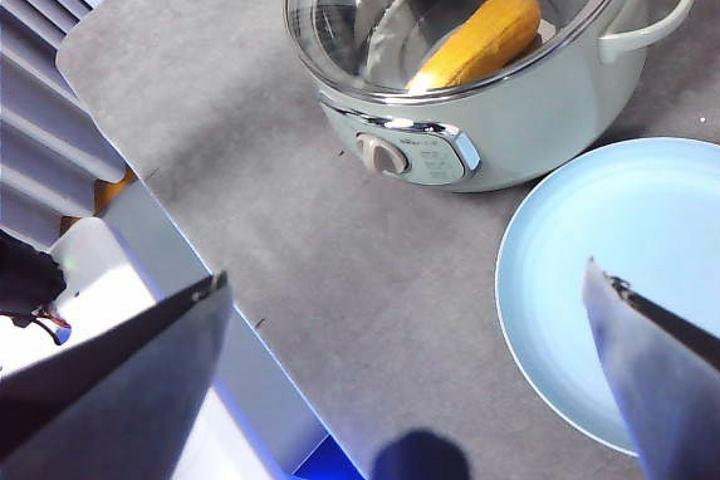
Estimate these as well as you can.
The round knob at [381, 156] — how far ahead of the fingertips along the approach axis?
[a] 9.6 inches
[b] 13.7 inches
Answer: [a]
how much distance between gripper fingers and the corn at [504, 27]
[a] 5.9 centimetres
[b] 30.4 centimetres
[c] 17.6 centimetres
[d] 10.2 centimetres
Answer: [b]
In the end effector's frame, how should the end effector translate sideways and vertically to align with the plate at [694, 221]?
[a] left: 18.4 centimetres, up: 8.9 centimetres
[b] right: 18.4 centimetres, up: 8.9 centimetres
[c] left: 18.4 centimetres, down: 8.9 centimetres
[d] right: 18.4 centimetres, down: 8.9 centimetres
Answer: [d]
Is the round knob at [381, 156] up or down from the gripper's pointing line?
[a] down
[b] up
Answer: [a]
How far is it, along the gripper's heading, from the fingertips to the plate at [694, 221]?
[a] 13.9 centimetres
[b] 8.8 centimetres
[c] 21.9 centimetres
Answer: [c]
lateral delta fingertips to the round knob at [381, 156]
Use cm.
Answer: Left: 2.0 centimetres.
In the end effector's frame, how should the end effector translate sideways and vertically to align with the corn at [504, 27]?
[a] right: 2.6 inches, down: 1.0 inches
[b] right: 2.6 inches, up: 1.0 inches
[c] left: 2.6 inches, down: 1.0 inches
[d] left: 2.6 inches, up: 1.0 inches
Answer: [b]
